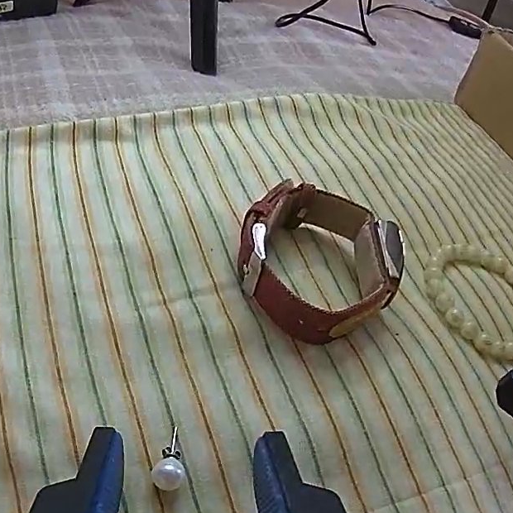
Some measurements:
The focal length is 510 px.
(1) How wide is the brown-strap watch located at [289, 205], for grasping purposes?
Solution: 5.5 centimetres
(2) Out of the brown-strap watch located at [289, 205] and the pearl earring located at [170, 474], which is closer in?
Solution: the pearl earring
